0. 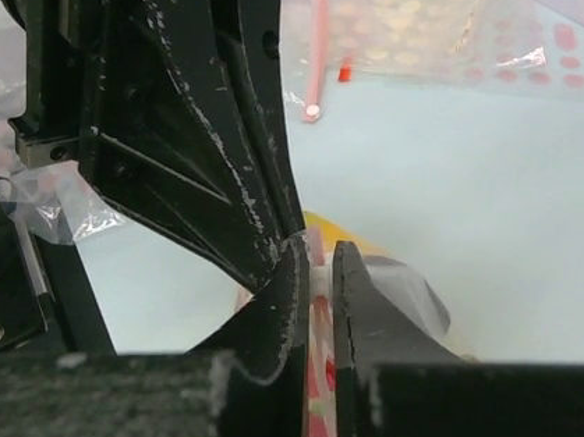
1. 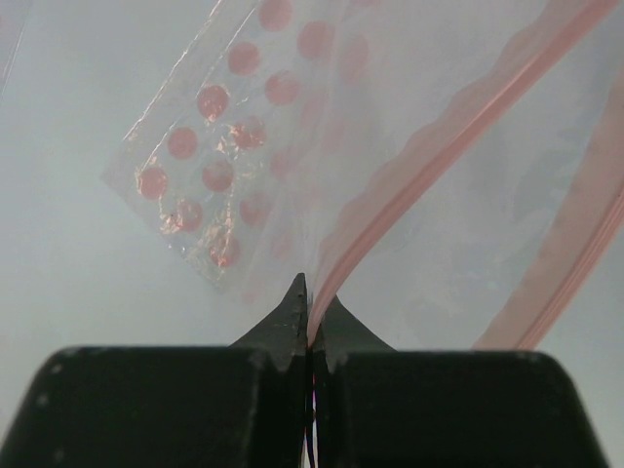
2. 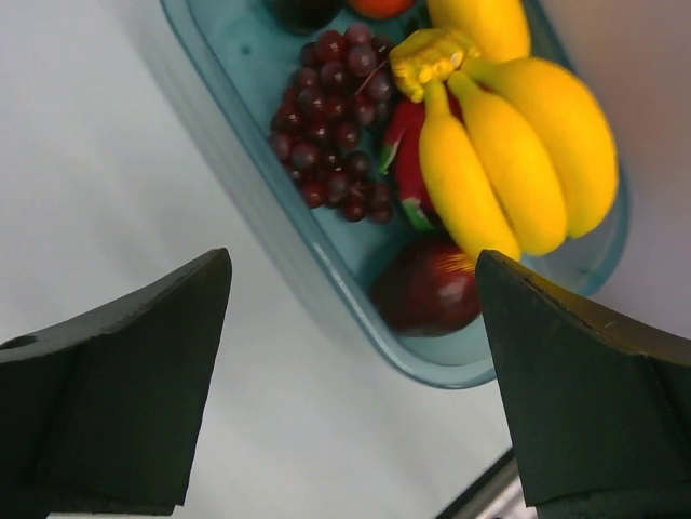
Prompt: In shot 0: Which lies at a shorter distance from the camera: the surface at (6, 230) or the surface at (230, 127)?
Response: Looks like the surface at (230, 127).

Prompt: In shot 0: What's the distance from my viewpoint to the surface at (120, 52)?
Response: The depth is 0.162 metres.

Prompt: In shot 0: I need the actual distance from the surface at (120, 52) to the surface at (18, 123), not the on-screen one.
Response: Close to 0.048 metres.

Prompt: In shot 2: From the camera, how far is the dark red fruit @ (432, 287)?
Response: The depth is 0.303 metres.

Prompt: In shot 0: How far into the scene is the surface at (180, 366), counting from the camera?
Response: The surface at (180, 366) sits about 0.037 metres away.

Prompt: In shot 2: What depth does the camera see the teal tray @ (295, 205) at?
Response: Around 0.292 metres.

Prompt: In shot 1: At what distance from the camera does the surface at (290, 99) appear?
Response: Approximately 0.275 metres.

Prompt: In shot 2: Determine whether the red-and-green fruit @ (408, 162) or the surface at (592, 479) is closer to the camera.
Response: That's the surface at (592, 479).

